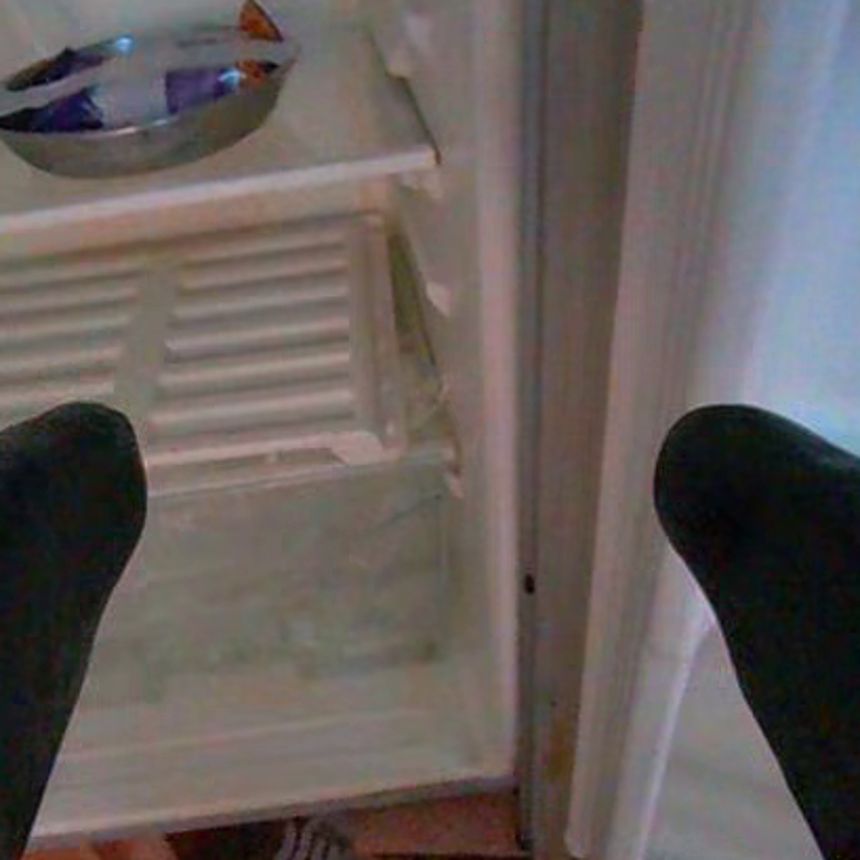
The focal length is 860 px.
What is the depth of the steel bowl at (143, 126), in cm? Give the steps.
Real span ≈ 12.1 cm
Opposite edges: (9, 146), (273, 107)
Span in the image = √((273 − 9)² + (146 − 107)²) = 267 px
Depth = focal length × real span ÷ span in the image = 860 × 12.1 ÷ 267 = 39.0 cm
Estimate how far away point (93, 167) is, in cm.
38.2
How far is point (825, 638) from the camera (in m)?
0.07
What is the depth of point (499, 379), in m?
0.32
